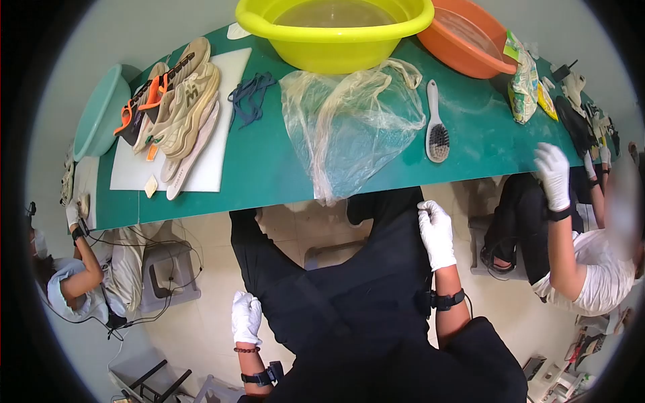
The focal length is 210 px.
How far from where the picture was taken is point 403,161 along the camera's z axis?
36.8 centimetres

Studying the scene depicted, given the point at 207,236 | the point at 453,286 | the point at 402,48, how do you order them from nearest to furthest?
the point at 453,286, the point at 402,48, the point at 207,236

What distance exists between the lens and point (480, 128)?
1.241 ft

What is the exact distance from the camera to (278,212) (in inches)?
41.76

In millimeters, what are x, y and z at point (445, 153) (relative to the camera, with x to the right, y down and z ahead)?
(201, -87, 345)

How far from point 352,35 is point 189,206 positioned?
429 mm

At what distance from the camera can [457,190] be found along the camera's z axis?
106.2cm

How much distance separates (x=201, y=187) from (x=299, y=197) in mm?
208

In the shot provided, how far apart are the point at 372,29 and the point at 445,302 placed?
1.675 ft

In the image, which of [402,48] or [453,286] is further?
[402,48]

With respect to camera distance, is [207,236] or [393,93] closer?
[393,93]

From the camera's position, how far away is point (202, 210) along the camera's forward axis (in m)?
0.348

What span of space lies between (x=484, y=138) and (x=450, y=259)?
285 millimetres

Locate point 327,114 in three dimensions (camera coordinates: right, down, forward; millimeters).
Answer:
(-22, -161, 370)

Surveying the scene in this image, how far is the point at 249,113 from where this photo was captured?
36.5cm

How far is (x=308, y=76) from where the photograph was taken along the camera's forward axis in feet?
1.202

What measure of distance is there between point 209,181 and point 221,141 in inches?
3.35

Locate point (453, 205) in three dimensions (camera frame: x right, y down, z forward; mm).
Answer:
(666, 36, 1073)

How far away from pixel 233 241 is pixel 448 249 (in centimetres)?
60.8

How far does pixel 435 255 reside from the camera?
1.240 ft

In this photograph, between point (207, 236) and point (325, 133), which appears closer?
point (325, 133)

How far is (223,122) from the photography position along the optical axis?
0.357 meters

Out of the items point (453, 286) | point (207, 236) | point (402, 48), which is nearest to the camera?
point (453, 286)
